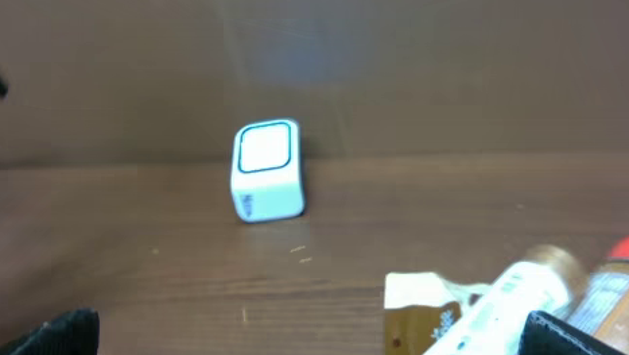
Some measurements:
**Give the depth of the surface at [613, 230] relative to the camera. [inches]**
I'd say 18.0 in.

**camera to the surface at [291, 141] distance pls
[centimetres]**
That's 58.7 cm.

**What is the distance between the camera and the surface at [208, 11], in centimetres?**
It's about 62.1 cm away.

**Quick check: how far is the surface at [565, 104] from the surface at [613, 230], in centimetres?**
18.1 cm

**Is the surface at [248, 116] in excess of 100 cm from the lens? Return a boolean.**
False

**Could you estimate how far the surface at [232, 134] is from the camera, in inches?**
28.7 in.

